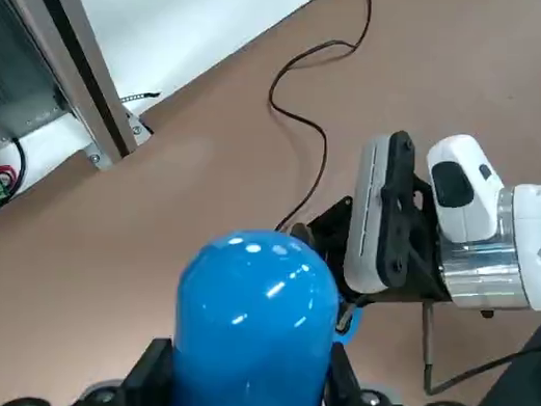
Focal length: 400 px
Q1. Give an estimate of the distance between the bright blue lampshade at x=252, y=324 and the point at x=482, y=86.
A1. Roughly 0.602 m.

Q2. So which is further, the point at x=482, y=86 or the bright blue lampshade at x=252, y=324?
A2. It would be the point at x=482, y=86.

Q3. Which lies at a shorter distance from the camera: the point at x=250, y=320 or the point at x=170, y=287?
A3. Looks like the point at x=250, y=320.

